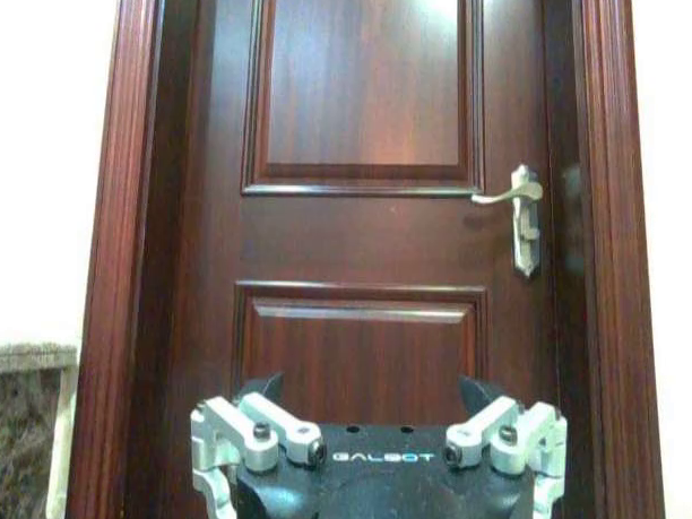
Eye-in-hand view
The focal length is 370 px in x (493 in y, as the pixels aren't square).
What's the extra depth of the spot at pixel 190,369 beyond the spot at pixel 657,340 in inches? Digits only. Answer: 5.6
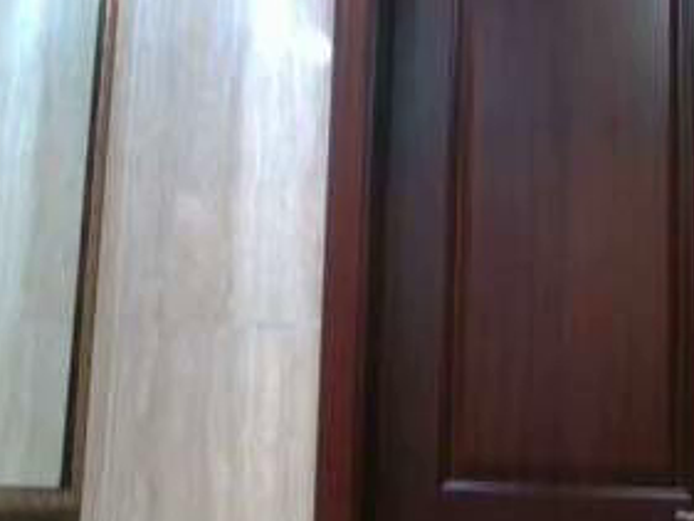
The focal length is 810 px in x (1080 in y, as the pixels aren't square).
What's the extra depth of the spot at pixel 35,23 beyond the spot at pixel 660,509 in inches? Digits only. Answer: 13.8
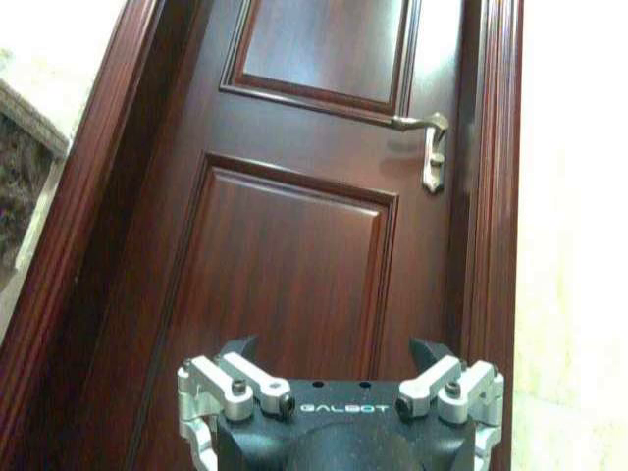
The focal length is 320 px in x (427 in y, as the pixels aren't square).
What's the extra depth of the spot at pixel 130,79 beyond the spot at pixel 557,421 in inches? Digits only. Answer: 5.6
